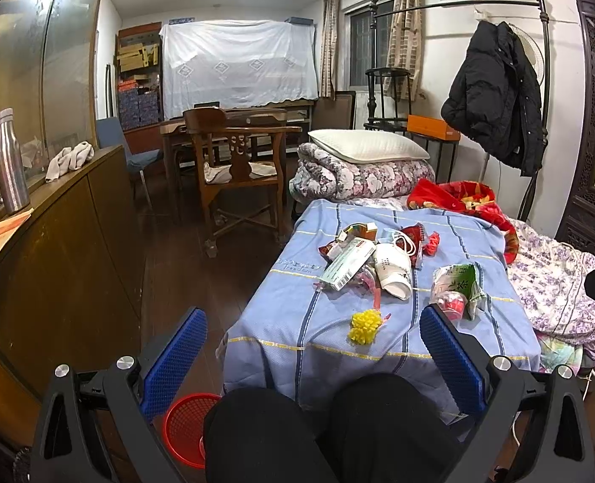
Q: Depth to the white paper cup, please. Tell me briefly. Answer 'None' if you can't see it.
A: The distance from the camera to the white paper cup is 389 millimeters.
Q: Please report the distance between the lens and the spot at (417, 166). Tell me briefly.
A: In camera coordinates, the spot at (417, 166) has a depth of 1409 millimeters.
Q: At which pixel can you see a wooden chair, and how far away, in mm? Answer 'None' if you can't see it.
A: (236, 175), 1216 millimeters
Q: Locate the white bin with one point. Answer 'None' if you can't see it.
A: None
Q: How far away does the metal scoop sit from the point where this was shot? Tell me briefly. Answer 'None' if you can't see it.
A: None
